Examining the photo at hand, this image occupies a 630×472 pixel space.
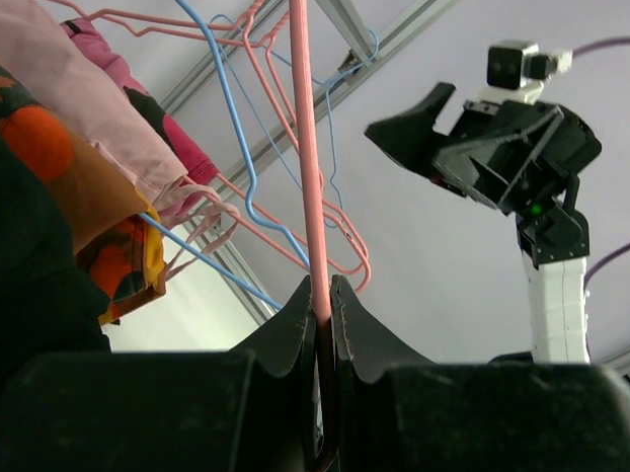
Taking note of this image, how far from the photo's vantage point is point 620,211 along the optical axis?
0.704m

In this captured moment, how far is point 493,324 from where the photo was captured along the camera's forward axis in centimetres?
77.9

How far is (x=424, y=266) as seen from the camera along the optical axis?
791 mm

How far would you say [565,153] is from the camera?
405mm

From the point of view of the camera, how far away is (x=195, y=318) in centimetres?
68.5

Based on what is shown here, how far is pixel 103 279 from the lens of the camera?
0.290 metres

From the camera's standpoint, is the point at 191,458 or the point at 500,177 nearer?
the point at 191,458

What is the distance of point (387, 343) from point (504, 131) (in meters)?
0.306

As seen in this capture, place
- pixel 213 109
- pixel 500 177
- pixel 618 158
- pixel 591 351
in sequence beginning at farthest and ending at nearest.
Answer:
pixel 213 109 > pixel 591 351 > pixel 618 158 > pixel 500 177

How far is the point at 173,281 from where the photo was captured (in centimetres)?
69.4

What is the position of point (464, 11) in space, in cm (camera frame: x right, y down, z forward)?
(25.4, -38.1, 65.7)

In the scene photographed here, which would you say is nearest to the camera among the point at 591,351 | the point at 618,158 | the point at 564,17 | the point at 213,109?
the point at 564,17

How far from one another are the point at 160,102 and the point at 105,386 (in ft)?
3.389

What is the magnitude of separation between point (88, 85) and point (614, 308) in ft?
2.978

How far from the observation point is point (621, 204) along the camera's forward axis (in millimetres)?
702

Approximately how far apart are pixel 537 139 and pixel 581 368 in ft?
1.176

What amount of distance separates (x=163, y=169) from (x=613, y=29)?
2.376ft

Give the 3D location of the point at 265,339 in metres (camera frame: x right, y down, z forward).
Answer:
(-0.011, 0.022, 0.086)

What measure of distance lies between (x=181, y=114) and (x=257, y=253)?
14.91 inches

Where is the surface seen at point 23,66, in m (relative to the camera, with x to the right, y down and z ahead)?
(-0.238, -0.139, 0.325)

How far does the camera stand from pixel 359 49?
1.860ft

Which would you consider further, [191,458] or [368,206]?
[368,206]

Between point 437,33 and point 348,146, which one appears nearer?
point 437,33
